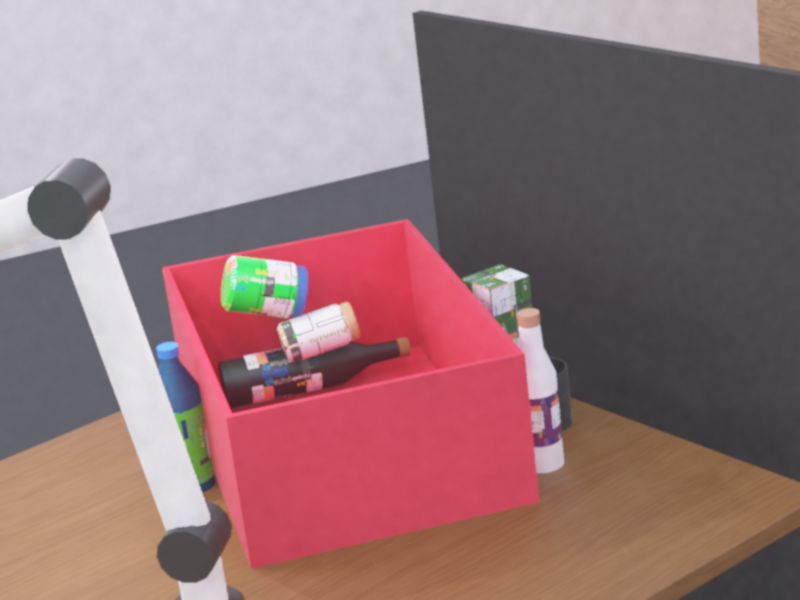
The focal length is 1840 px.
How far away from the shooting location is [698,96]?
2.680 m

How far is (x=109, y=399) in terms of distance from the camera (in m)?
4.735

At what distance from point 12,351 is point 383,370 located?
95.01 inches

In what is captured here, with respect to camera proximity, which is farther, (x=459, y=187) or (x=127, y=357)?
(x=459, y=187)

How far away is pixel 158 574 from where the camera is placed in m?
2.426

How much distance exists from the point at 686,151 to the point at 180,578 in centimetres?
102.7

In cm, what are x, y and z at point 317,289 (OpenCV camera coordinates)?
(-13.2, -1.7, 294.4)

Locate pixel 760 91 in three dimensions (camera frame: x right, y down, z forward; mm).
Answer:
(507, -293, 2584)

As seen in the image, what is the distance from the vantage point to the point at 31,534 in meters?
2.572

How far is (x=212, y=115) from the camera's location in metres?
5.971

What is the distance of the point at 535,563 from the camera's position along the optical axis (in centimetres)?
234.0

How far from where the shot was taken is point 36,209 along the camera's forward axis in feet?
6.773

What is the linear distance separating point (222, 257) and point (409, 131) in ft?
11.220

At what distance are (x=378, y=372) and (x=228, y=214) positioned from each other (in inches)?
123.56

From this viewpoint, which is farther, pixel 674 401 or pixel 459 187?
pixel 459 187

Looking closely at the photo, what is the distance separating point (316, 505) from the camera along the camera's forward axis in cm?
240.5
